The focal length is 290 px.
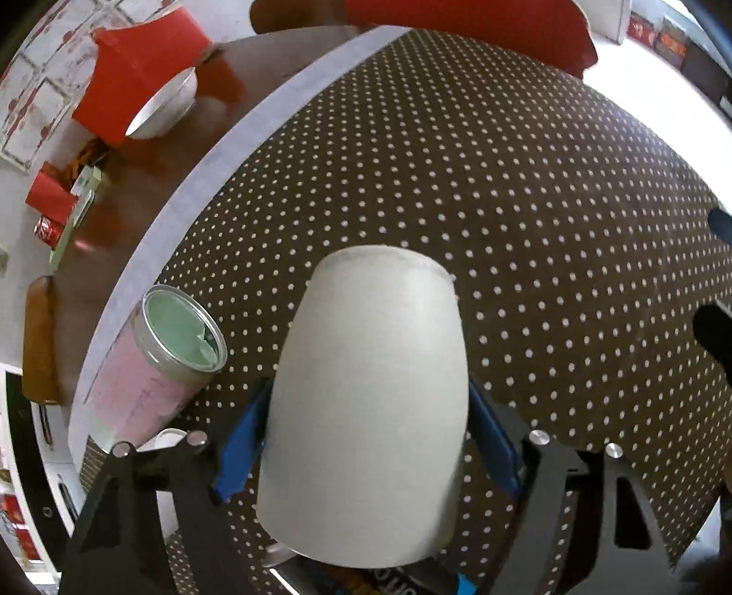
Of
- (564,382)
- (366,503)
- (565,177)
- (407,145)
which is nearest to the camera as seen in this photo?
(366,503)

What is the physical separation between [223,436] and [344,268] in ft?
0.233

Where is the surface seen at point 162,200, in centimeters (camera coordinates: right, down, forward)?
(-25.0, -12.1, 27.4)

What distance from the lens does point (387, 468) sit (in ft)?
0.226

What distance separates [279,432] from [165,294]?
115 mm

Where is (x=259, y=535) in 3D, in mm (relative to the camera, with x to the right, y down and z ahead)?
(-72, 160, 134)

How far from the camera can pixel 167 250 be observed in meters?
0.232

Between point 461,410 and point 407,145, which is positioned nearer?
point 461,410

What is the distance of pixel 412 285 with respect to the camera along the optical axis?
99mm

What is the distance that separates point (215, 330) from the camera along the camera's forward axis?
164 mm

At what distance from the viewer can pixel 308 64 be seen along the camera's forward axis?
277mm

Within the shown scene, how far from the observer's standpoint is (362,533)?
5.9 centimetres

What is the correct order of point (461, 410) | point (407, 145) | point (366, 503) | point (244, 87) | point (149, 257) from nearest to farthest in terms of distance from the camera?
point (366, 503) → point (461, 410) → point (407, 145) → point (149, 257) → point (244, 87)

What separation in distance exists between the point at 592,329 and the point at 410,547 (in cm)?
14.1

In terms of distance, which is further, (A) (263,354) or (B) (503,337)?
(A) (263,354)

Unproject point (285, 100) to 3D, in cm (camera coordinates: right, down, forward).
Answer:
(-8.7, -21.6, 25.2)

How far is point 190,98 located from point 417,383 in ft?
1.804

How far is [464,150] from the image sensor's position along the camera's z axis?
0.174 metres

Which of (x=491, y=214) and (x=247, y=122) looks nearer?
(x=491, y=214)

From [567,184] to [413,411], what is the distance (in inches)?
7.05

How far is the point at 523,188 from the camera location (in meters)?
0.156

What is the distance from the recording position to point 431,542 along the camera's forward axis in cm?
6.1

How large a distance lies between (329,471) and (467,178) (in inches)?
6.96
